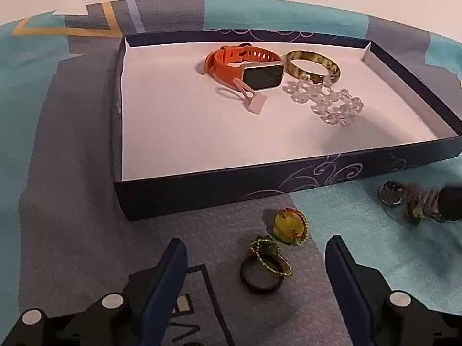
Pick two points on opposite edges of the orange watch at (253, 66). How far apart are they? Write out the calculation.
True span ≈ 7.1 cm
Opposite edges: (205, 62), (284, 70)
Span in the image = √((284 - 205)² + (70 - 62)²) = 79 px
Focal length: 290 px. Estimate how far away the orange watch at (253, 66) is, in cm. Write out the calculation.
Depth = focal length × true span / span in the image = 290 × 7.1 / 79 = 26.1 cm
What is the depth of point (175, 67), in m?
0.26
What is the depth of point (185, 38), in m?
0.27
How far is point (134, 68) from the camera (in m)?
0.25
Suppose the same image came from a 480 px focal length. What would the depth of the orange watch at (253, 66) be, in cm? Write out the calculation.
Depth = focal length × true span / span in the image = 480 × 7.1 / 79 = 43.1 cm
